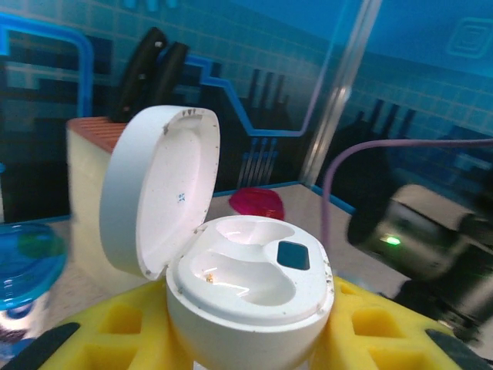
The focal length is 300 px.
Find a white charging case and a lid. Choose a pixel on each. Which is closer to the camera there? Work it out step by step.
White charging case: pixel (246, 309), depth ~ 5.6 cm
Lid: pixel (158, 189), depth ~ 8.0 cm
Compare the depths: 5.6 < 8.0
Answer: white charging case
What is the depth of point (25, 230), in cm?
31.1
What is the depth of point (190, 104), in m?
0.606
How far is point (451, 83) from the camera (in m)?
0.679
